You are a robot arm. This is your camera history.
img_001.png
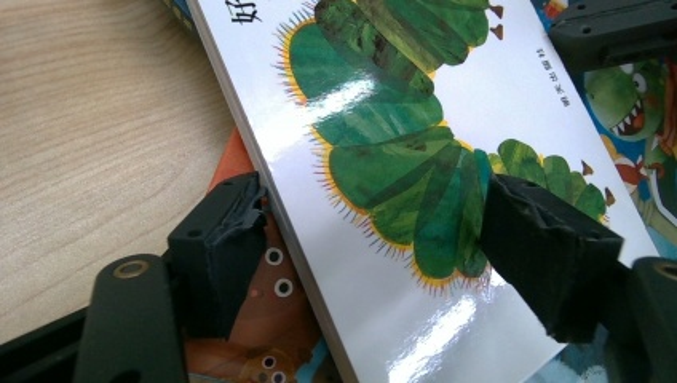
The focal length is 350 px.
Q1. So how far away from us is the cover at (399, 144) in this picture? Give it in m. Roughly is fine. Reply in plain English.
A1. Maybe 0.09 m.

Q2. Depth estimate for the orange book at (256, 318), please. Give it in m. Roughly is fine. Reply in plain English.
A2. Roughly 0.10 m.

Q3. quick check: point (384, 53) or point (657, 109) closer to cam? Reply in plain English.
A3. That's point (384, 53).

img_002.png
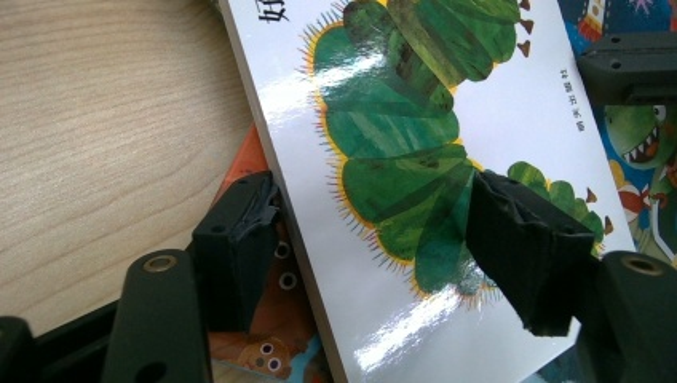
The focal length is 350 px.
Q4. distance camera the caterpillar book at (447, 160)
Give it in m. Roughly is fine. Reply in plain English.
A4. The depth is 0.10 m.

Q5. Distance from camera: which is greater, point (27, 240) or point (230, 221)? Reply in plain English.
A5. It would be point (27, 240).

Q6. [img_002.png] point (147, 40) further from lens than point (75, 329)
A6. yes

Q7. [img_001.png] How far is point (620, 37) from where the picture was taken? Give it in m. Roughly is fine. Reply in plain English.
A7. 0.13 m or so.

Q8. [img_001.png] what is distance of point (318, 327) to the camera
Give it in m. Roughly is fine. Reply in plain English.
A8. Estimated at 0.11 m.

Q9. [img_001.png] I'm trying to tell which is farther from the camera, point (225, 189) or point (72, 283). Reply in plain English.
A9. point (72, 283)

